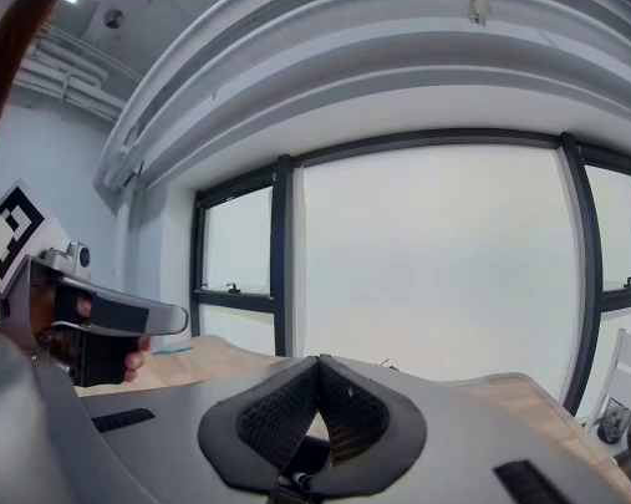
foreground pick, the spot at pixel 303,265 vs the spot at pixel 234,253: spot at pixel 303,265
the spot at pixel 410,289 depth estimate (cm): 80.6
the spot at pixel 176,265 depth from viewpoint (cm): 127.2
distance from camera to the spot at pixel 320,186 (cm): 106.7
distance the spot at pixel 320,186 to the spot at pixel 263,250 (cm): 53.0
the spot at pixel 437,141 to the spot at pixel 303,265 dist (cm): 98.5
